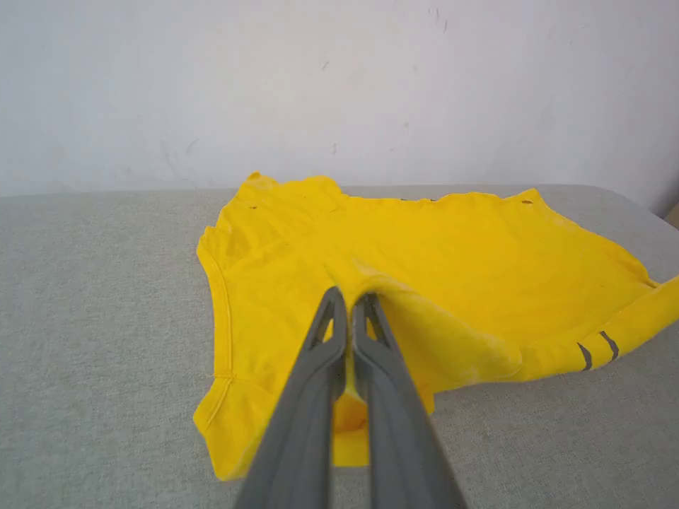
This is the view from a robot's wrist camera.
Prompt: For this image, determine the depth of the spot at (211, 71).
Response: It's about 0.485 meters away.

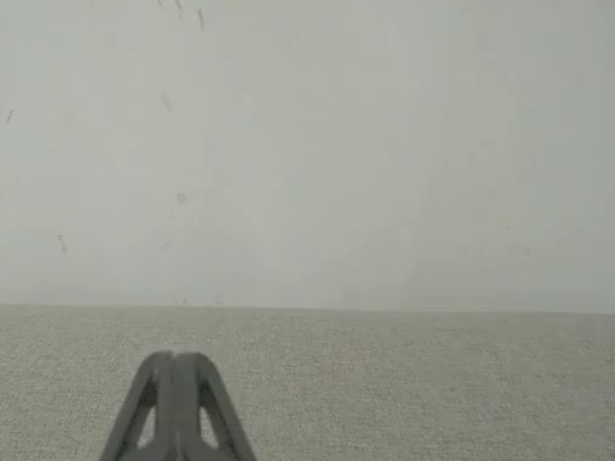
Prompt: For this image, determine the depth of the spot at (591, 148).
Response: It's about 0.571 meters away.

